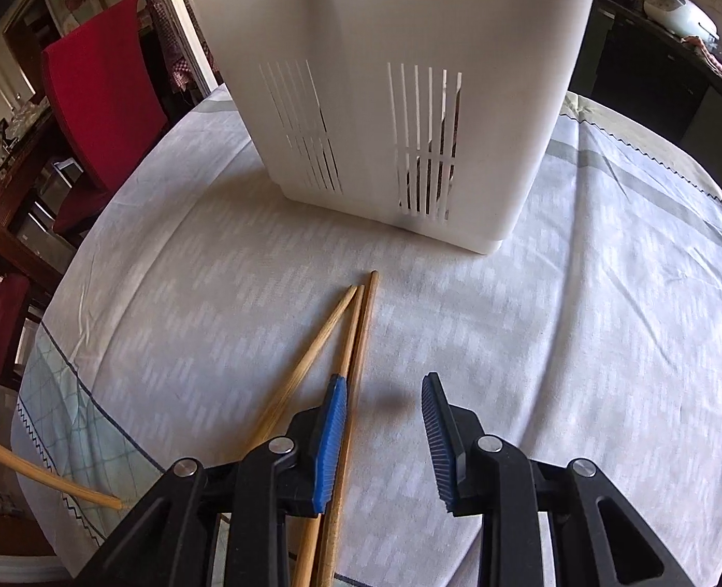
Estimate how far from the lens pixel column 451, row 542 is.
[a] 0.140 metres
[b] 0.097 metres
b
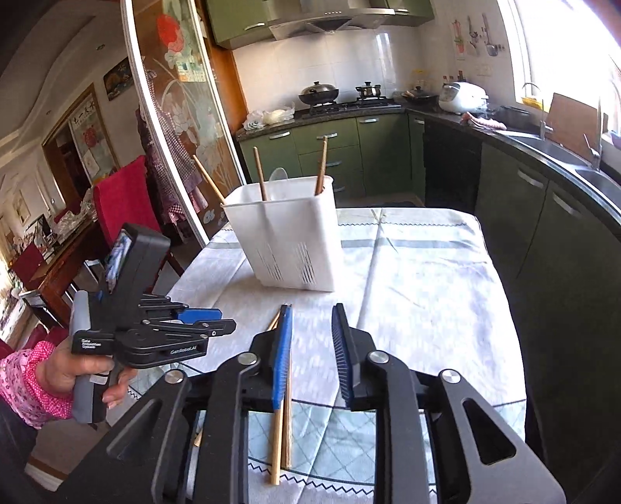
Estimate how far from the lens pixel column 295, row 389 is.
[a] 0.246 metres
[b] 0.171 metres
a
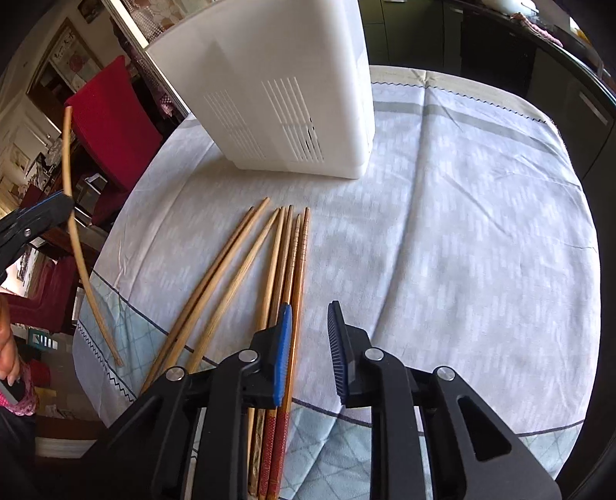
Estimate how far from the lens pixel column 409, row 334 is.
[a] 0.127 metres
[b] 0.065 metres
a
